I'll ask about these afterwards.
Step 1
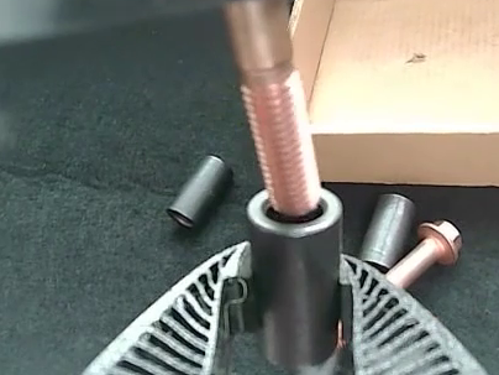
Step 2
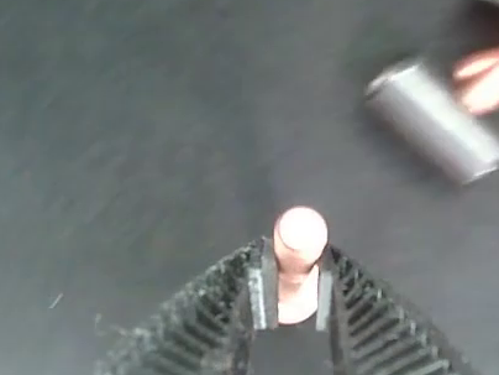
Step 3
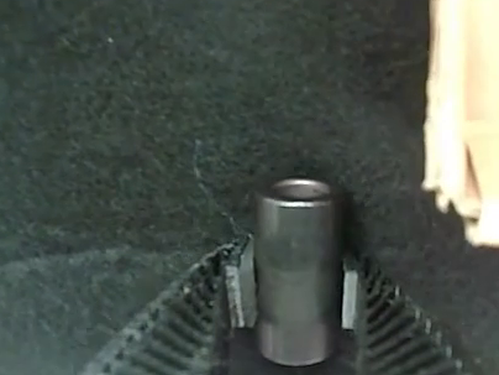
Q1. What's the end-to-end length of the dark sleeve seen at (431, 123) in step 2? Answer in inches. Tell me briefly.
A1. Around 1.6 in, longest side.

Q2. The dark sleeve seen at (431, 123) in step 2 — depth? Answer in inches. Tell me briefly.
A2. 6.2 in or so.

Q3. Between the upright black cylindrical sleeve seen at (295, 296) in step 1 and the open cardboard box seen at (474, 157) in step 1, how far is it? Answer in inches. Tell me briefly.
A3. 6.5 in

